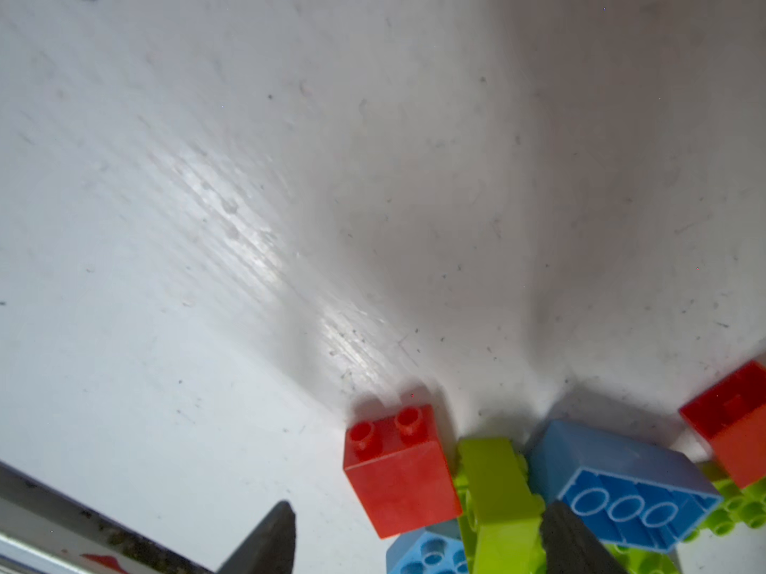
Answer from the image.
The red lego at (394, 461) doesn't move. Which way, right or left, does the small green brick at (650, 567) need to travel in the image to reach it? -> left
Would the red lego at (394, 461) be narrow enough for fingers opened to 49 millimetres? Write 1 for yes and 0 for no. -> 1
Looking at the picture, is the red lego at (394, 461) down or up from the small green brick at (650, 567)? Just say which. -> up
